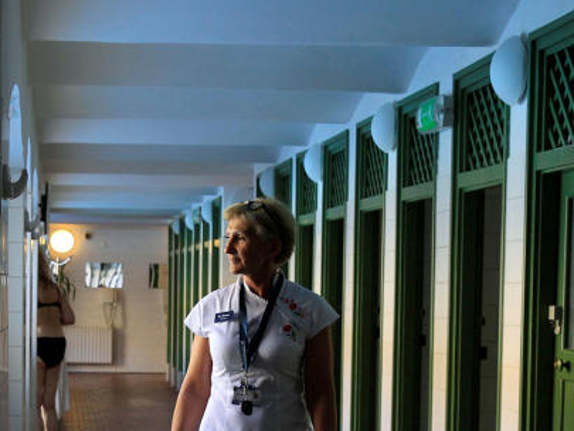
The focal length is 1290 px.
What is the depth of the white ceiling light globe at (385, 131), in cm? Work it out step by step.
Edge pixels: (386, 103), (386, 153)
Real size ≈ 27.7 cm
Apparent size = 153 − 103 = 50 px
Distance from the camera = focal length × real size / apparent size = 1290 × 27.7 / 50 = 714.7 cm
